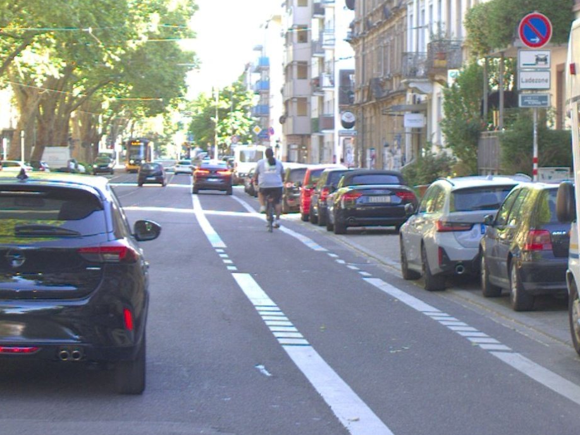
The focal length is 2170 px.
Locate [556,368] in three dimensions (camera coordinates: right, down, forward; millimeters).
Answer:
(2126, 1198, 17458)

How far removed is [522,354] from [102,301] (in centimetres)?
620

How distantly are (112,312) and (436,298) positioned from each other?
531 inches

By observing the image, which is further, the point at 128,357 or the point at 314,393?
the point at 314,393

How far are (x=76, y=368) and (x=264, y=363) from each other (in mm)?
3252

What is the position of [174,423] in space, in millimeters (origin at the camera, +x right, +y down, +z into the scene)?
(-687, 1216, 12834)

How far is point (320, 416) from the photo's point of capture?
43.9 ft

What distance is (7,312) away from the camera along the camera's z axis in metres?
13.1

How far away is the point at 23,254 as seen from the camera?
1308cm

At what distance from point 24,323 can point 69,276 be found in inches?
15.9

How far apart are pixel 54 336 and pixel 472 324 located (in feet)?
30.1

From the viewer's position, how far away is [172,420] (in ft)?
42.8

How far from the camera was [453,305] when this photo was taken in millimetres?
25093

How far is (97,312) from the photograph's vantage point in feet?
43.2

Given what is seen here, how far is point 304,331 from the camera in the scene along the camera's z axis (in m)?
20.1

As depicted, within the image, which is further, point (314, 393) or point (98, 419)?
point (314, 393)

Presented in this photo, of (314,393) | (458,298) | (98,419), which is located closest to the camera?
(98,419)

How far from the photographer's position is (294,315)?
22.3 meters

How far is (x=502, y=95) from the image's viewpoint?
6000cm

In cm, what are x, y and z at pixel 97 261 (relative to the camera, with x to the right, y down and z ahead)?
(-117, 27, 1322)

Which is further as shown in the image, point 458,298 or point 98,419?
point 458,298

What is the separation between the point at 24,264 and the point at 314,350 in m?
5.58

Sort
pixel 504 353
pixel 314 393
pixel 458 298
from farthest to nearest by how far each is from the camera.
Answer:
pixel 458 298
pixel 504 353
pixel 314 393
